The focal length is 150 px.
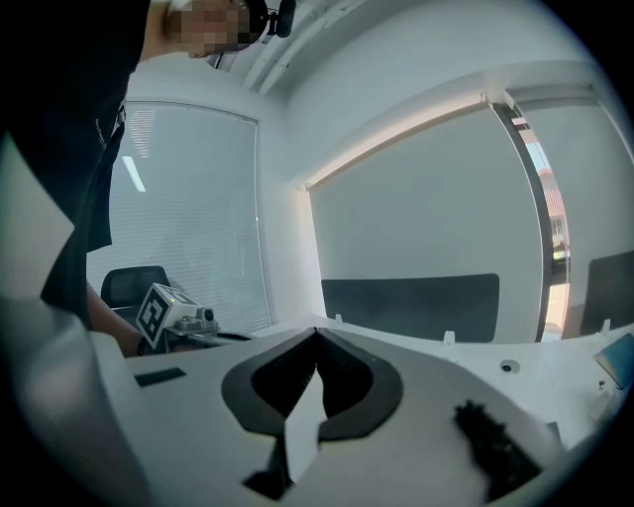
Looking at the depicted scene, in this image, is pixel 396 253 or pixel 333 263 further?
pixel 333 263

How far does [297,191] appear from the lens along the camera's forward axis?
3.732ft

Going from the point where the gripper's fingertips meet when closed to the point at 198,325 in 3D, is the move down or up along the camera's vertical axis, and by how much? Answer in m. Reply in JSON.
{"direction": "down", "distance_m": 0.047}

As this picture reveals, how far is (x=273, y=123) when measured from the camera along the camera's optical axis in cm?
106.9

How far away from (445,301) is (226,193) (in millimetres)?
1220

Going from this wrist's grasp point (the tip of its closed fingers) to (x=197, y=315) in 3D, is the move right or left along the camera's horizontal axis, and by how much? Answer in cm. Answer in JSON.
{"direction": "left", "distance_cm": 17.0}

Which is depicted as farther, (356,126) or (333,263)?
(333,263)

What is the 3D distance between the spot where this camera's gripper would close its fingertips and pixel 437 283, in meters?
0.52

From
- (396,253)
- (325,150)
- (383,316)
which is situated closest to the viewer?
(383,316)

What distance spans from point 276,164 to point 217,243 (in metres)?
0.74

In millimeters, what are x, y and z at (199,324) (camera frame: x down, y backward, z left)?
(99, -166, 165)

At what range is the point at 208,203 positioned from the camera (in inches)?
29.94

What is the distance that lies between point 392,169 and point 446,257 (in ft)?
1.60

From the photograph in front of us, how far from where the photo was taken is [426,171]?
1.771 feet

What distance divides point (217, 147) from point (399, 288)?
53.51 inches

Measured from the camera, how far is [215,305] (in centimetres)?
72.5

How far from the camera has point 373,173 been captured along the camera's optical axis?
73.1 centimetres

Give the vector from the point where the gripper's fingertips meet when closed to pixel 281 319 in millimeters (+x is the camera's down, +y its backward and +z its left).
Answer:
(390, -833, 237)

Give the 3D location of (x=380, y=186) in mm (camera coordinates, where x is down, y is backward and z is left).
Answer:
(-346, -714, -324)

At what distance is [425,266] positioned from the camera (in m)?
0.59

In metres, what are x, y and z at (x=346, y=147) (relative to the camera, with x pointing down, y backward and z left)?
(-0.609, -0.753, -0.159)

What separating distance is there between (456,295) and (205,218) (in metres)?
1.21

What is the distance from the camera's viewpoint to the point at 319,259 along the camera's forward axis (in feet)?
3.61

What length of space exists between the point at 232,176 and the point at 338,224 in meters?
0.78

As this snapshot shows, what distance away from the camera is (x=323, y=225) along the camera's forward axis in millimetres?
1046

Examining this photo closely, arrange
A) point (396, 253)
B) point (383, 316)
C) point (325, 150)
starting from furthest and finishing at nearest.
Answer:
point (325, 150) > point (396, 253) > point (383, 316)
